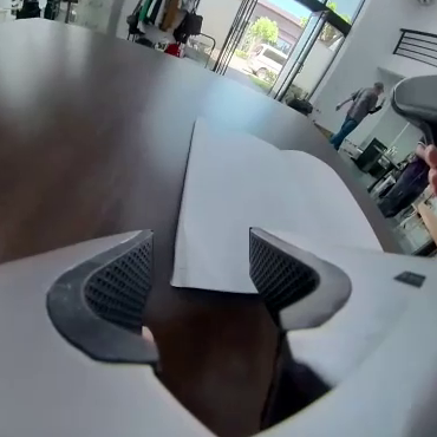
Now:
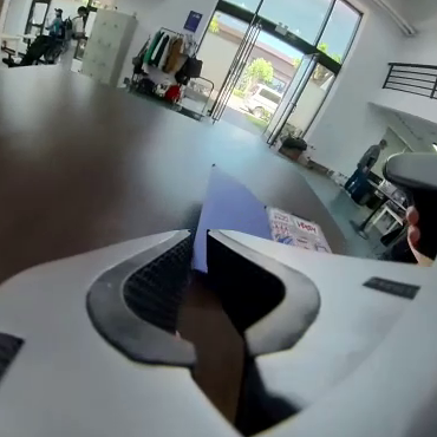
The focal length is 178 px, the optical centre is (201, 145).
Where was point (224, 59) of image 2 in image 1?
[226, 16]
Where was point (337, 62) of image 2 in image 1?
[346, 22]
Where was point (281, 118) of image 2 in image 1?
[286, 79]
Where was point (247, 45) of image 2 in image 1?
[249, 2]
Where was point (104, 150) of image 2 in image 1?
[76, 89]
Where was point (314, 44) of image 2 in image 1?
[323, 1]
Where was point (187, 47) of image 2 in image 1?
[185, 2]
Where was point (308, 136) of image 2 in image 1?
[314, 98]
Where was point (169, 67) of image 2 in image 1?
[167, 25]
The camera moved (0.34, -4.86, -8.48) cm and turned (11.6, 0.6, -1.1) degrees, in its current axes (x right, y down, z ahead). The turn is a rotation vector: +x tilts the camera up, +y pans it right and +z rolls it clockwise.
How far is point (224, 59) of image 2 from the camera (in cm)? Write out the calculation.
Match in image 1: (226, 16)
Lens distortion: too large to triangulate
Depth: about 402.1 cm
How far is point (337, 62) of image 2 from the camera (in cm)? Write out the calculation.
Match in image 1: (346, 22)
Lens distortion: too large to triangulate
Depth: about 377.5 cm
